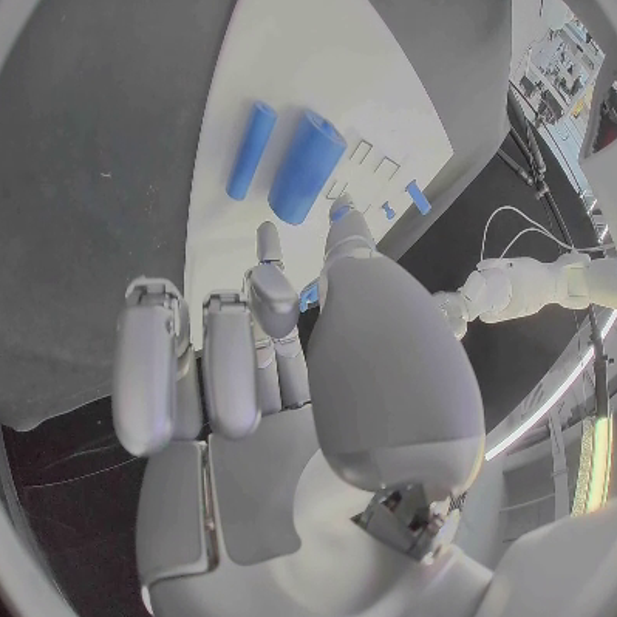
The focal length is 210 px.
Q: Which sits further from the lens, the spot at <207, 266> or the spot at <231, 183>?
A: spot at <207, 266>
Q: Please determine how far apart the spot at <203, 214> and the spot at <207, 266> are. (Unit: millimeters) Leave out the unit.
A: 53
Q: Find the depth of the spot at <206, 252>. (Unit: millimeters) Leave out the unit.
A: 159
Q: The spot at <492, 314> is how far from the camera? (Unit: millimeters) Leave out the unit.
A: 364
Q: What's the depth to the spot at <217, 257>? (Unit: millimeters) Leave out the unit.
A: 172
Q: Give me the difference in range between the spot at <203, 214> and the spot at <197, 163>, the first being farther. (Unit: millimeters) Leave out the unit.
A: 31
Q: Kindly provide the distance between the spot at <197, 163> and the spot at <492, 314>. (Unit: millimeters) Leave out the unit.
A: 561
